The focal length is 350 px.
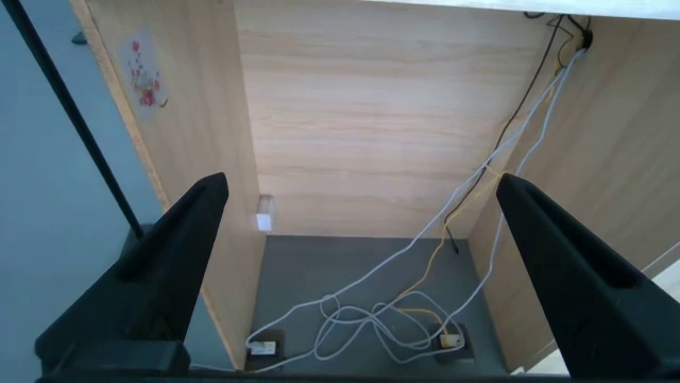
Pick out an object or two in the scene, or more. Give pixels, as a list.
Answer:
- cables (371, 313)

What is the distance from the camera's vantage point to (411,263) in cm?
119.2

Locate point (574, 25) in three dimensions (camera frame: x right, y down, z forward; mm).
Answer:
(482, -366, 757)

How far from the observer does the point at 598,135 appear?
72.6cm

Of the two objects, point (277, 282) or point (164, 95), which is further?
point (277, 282)

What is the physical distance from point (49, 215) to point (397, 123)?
1067mm

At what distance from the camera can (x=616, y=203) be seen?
0.69 meters

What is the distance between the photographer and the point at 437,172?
41.68 inches

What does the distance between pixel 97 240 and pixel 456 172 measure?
3.576 feet

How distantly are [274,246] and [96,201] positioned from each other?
571 mm

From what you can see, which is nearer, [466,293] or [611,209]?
[611,209]

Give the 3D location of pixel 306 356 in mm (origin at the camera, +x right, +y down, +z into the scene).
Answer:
(-96, 428, 998)

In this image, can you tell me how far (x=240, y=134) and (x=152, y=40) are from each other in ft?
1.40

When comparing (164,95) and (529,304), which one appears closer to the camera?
(164,95)

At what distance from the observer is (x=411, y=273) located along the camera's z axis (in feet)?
3.83

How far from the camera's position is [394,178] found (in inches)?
41.97

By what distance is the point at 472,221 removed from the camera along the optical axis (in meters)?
1.20

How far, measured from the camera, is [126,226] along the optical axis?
3.687ft
